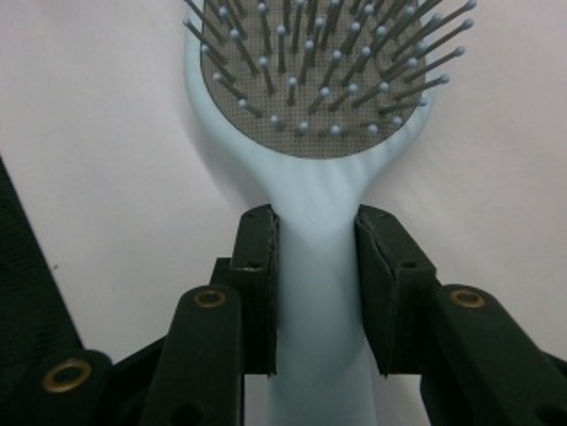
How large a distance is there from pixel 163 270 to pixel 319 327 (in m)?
0.068

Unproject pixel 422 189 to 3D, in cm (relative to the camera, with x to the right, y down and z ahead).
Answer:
(5.0, -0.9, 13.8)

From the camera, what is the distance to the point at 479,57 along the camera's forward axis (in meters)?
0.142

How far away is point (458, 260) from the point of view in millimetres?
135

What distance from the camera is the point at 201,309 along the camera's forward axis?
6.8 cm

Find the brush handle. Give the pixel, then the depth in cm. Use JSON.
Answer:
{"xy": [318, 267], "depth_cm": 9.3}

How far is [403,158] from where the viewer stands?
13.9cm

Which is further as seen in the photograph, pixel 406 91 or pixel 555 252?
pixel 555 252

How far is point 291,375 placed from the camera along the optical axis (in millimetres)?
92

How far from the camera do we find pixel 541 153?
13.8 cm

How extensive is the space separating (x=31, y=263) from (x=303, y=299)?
154 mm

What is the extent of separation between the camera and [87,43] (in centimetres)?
14.3

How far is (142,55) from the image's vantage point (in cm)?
14.2

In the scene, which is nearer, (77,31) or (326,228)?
(326,228)

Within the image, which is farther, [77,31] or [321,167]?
[77,31]

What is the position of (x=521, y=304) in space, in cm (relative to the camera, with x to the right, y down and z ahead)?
(8.3, 3.2, 13.3)

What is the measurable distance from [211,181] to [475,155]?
0.096 meters
